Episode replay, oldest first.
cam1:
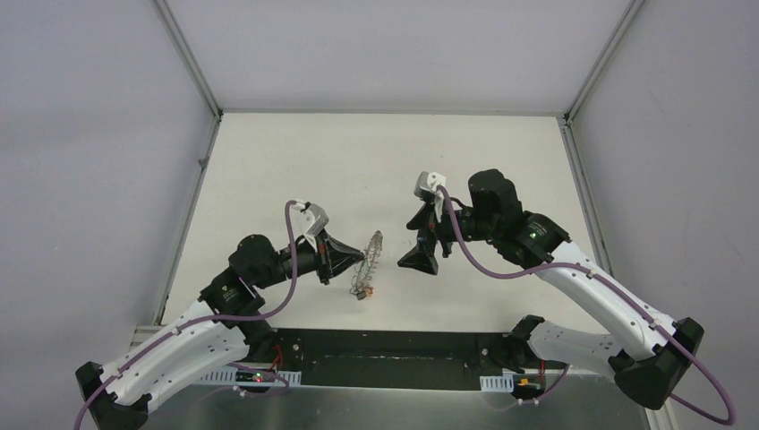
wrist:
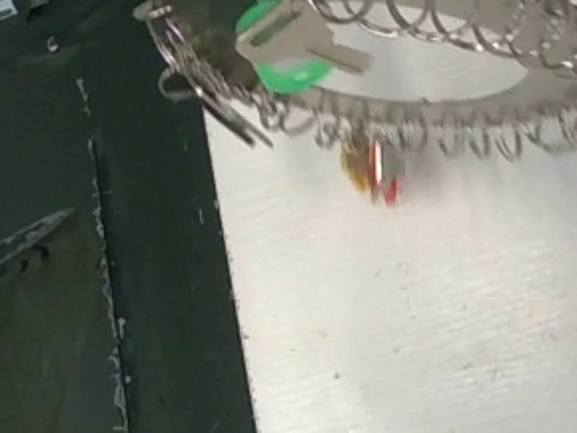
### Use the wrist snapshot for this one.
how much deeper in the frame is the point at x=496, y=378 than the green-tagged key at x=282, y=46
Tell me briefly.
161 millimetres, approximately.

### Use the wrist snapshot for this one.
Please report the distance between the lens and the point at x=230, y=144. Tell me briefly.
432 millimetres or so.

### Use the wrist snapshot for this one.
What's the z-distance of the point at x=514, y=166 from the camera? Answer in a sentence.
Its depth is about 386 millimetres.

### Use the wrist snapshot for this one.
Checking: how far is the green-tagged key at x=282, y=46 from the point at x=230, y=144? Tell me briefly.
~220 millimetres

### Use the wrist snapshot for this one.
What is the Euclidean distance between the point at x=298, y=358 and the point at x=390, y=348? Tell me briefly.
roughly 43 millimetres

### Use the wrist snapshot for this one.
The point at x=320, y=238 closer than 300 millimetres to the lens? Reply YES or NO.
NO

